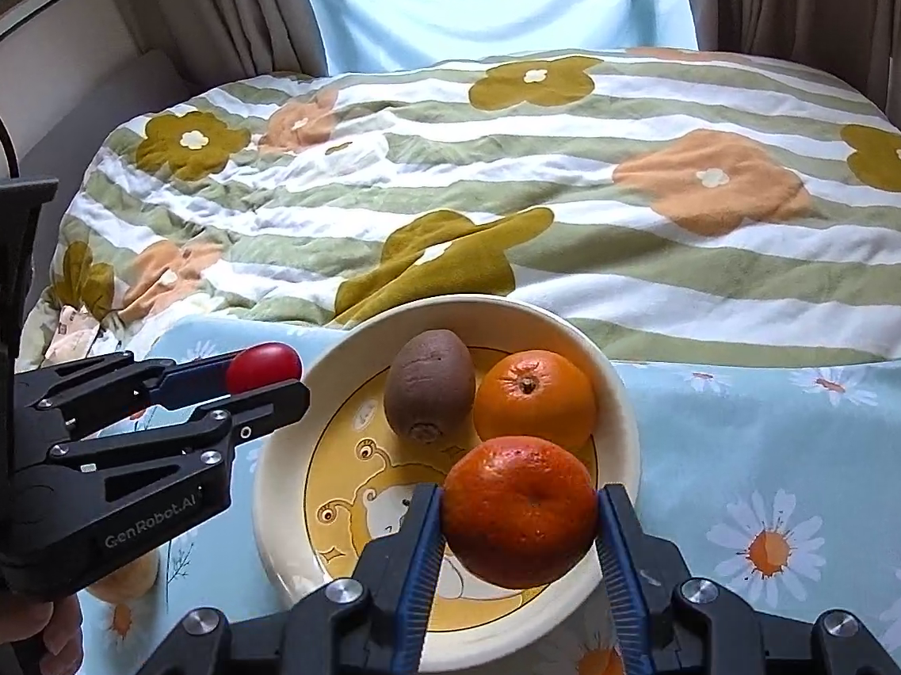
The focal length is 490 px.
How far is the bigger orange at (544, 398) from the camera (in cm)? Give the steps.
True span ~ 5.5 cm
Edge pixels: (477, 390), (596, 405)
Span in pixels = sqrt((596 - 477)**2 + (405 - 390)**2) = 120 px
Distance from the camera = focal length * true span / span in pixels = 490 * 5.5 / 120 = 22.5 cm
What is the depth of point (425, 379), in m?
0.240
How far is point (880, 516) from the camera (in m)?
0.194
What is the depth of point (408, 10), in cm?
111.4
